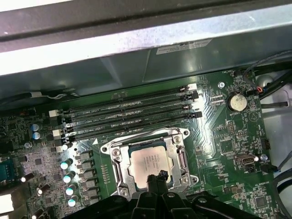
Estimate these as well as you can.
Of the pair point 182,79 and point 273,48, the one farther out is point 182,79.
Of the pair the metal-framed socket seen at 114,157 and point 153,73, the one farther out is the metal-framed socket seen at 114,157.
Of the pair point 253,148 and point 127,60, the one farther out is point 253,148.
